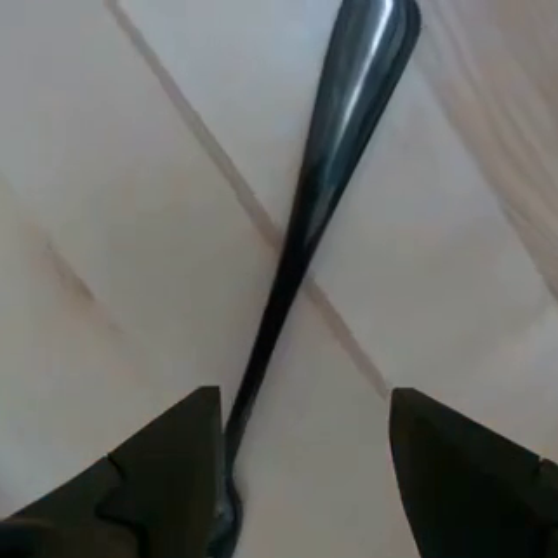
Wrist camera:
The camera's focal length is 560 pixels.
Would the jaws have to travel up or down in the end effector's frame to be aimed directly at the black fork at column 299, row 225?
Up.
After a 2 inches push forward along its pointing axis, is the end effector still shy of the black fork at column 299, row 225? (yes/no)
No.
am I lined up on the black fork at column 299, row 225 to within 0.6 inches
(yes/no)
No.
